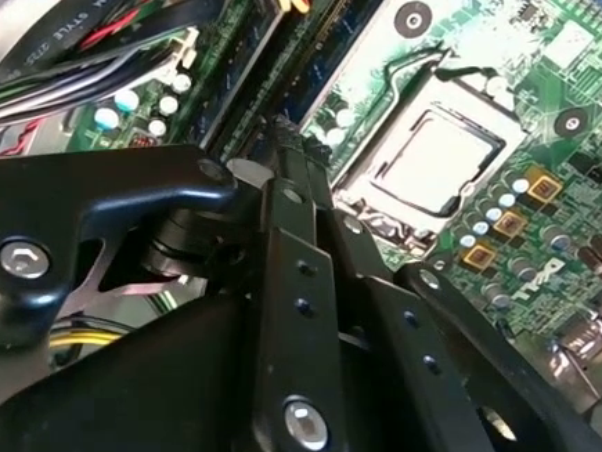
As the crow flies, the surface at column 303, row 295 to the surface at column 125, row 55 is 0.076 m.
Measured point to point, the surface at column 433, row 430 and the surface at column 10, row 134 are 0.172 m apart.
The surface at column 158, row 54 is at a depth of 0.138 m.
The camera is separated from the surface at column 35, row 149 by 0.191 m.
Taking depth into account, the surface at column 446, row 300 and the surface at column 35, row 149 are 0.153 m apart.
